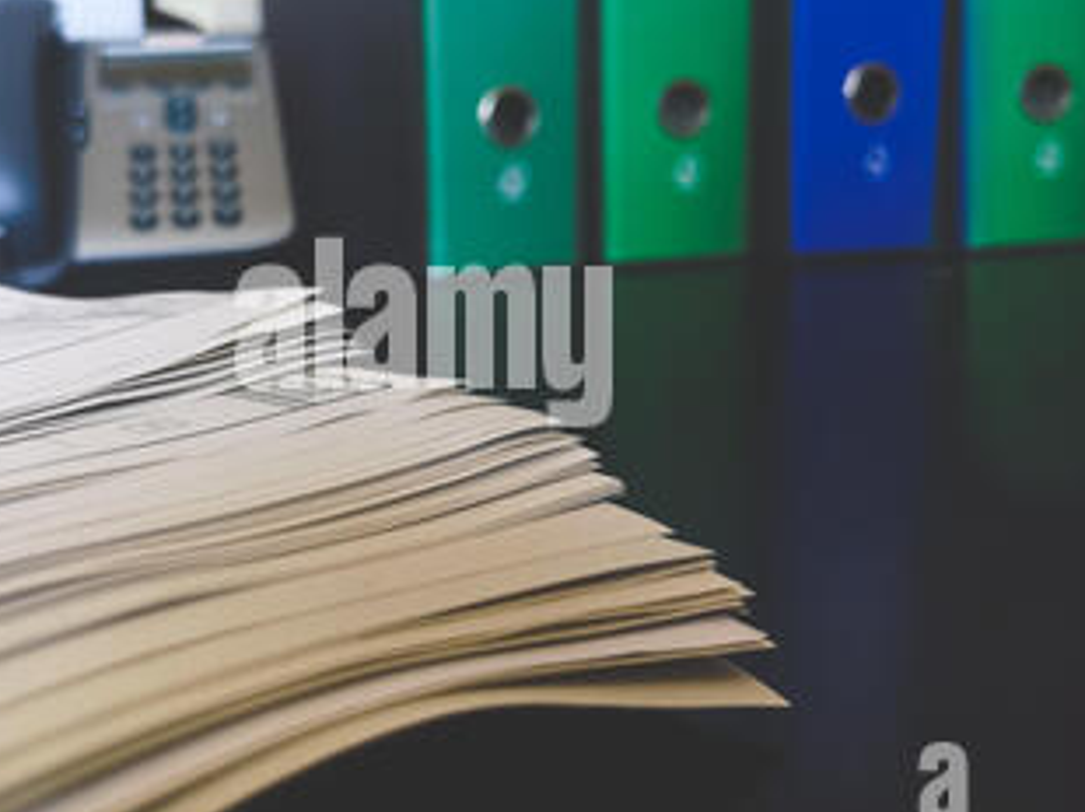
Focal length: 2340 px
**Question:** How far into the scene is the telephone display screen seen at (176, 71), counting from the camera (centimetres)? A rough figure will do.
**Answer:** Approx. 135 centimetres

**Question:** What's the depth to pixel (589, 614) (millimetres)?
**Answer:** Approx. 713 millimetres

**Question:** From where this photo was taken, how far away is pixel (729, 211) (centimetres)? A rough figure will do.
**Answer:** Approx. 135 centimetres

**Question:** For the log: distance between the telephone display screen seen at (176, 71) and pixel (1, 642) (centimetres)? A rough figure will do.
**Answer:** Approx. 72 centimetres

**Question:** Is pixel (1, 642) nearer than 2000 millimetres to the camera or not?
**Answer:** Yes

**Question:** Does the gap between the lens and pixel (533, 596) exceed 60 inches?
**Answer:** No

